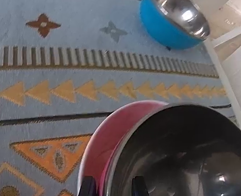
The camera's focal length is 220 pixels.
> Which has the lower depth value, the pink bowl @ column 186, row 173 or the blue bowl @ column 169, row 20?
the pink bowl
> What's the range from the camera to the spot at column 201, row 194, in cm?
about 15.4 cm
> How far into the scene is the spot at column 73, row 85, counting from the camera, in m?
about 0.231 m
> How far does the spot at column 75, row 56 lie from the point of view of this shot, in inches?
about 9.9 in
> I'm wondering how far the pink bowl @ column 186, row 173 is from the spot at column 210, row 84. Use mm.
about 247 mm
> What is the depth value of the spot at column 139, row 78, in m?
about 0.284 m
